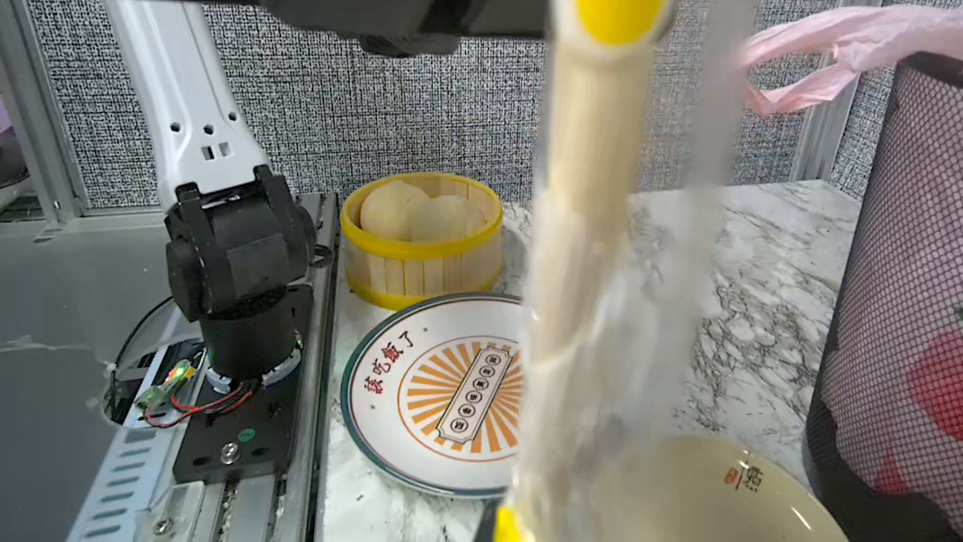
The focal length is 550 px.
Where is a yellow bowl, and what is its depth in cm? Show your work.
Position in the image: (399, 274)
Opposite edges: (343, 246), (498, 234)
Size in pixels = √((498 − 343)² + (246 − 234)²) = 155 px
Actual size ≈ 15.0 cm
Distance = focal length × actual size / size in pixels = 550 × 15.0 / 155 = 53.2 cm
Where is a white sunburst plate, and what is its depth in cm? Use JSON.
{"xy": [432, 384], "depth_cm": 44.7}
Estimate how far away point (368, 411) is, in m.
0.41
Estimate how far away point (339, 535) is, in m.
0.34
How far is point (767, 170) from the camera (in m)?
0.92
